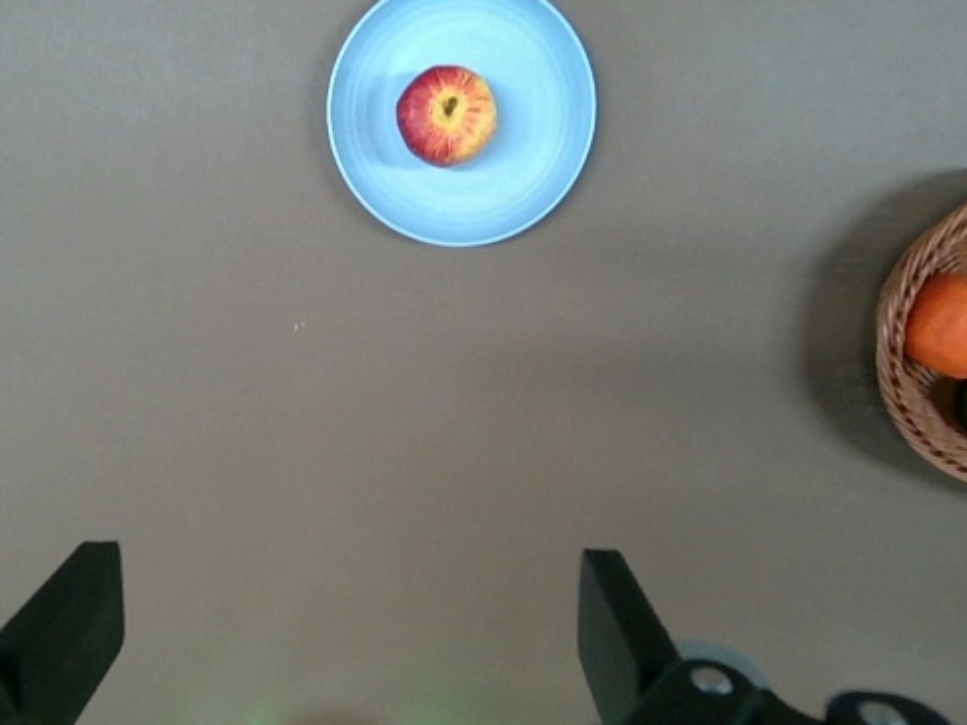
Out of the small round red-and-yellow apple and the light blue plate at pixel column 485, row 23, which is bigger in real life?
The light blue plate.
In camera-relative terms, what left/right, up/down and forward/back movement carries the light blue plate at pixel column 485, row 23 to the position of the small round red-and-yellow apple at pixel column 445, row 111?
Left: 3.2 cm; down: 7.6 cm; back: 4.1 cm.
